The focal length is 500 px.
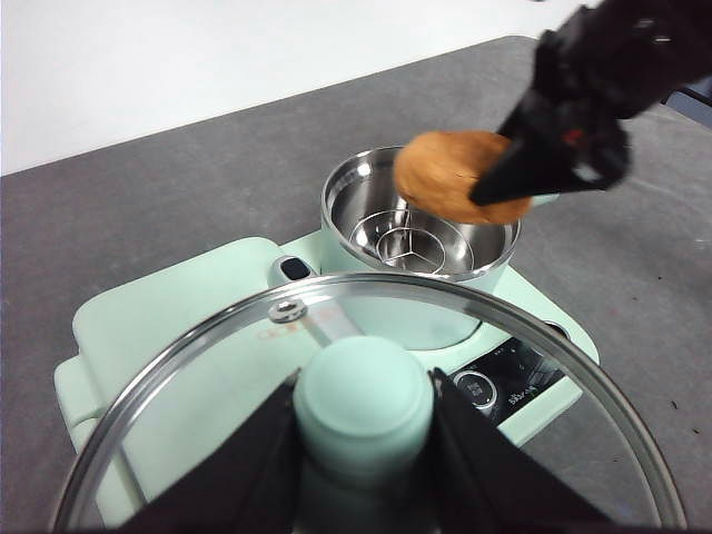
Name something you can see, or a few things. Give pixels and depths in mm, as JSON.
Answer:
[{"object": "lid", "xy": [367, 445], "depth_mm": 95}]

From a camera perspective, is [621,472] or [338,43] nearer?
[621,472]

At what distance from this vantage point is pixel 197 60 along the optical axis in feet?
2.110

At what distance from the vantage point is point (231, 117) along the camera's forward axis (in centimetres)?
71.0

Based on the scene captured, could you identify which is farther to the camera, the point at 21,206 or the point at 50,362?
the point at 21,206

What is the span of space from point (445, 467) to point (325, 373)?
0.101ft

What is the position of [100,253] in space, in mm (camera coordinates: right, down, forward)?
(-270, -15, 519)

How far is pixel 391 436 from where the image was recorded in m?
0.096

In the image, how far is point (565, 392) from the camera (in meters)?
0.388

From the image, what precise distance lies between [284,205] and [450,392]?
0.511 meters

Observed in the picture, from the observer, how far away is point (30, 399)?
40.7 centimetres

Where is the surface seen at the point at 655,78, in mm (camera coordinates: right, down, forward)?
(158, -103, 276)

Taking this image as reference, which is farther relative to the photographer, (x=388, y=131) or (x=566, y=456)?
(x=388, y=131)

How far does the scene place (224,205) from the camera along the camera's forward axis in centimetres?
58.5

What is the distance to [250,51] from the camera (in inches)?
26.81

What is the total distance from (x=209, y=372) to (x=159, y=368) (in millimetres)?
192

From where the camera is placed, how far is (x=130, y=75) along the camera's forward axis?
606mm

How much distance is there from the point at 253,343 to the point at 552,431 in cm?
26.1
